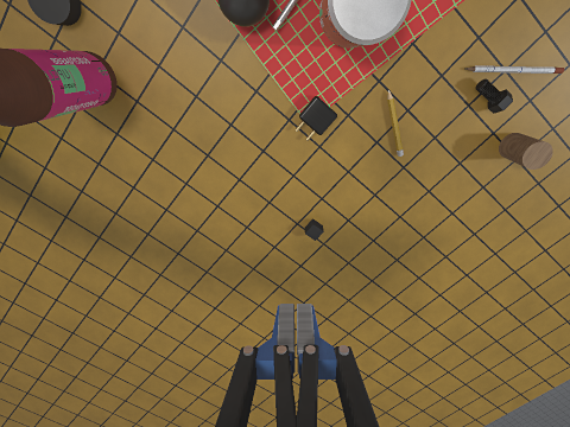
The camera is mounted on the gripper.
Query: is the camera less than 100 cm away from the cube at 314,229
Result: Yes
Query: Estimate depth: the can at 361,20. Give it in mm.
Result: 289 mm
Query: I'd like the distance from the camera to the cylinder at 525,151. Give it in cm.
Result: 39.5 cm
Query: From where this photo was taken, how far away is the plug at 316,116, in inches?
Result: 16.5 in
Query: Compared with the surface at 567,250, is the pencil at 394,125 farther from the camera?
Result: No
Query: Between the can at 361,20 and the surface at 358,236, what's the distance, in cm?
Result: 30.9 cm
